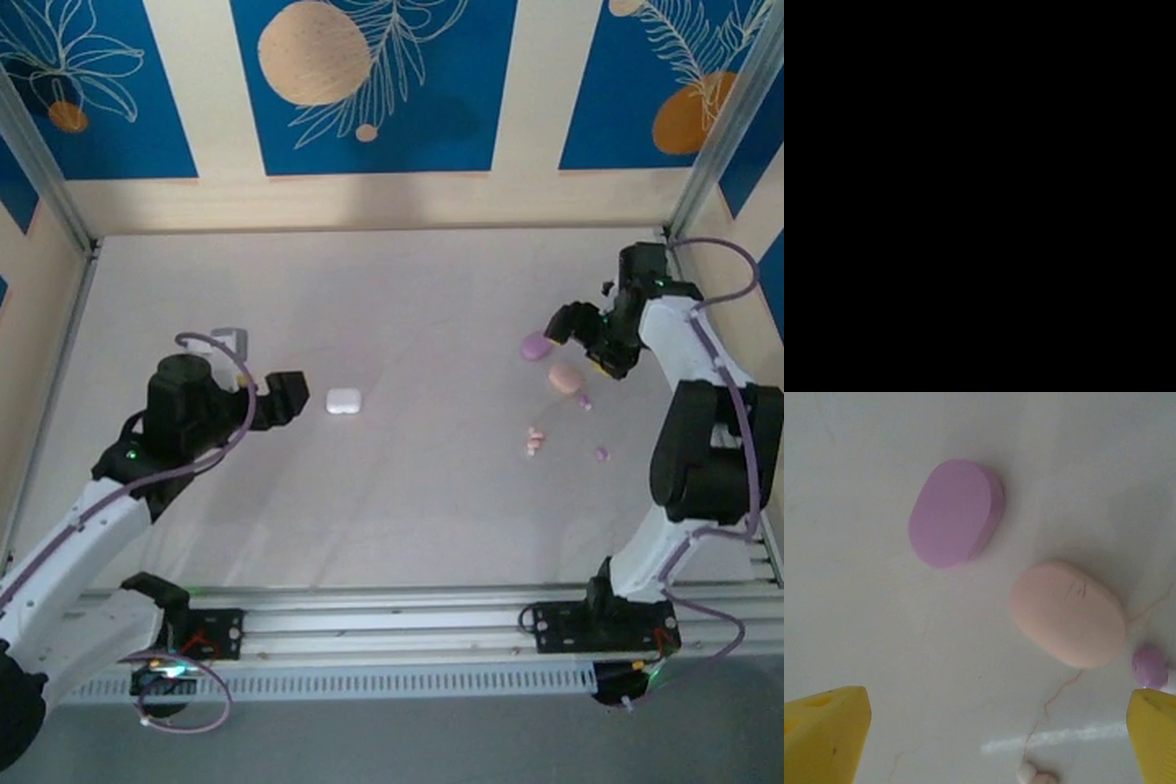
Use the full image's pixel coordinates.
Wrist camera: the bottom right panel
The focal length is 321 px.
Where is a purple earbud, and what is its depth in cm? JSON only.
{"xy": [1150, 667], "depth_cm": 15.9}
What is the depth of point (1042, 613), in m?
0.156
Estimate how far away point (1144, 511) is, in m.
0.153
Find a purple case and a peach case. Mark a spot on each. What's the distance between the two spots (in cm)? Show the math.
Purple case: at (956, 514), depth ≈ 16.1 cm
Peach case: at (1068, 613), depth ≈ 15.0 cm
Offset in the image plane ≈ 7.3 cm
Depth offset = 16.1 - 15.0 = 1.1 cm
Straight-line distance = √(offset in the image plane² + depth offset²) = √(7.3² + 1.1²) = 7.4 cm
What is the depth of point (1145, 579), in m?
0.159
